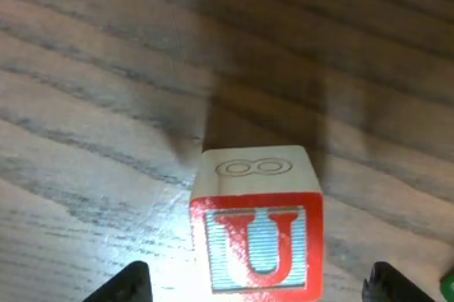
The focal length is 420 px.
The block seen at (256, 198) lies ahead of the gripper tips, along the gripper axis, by 0.005 metres.
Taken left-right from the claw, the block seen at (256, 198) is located 0.001 metres to the right.
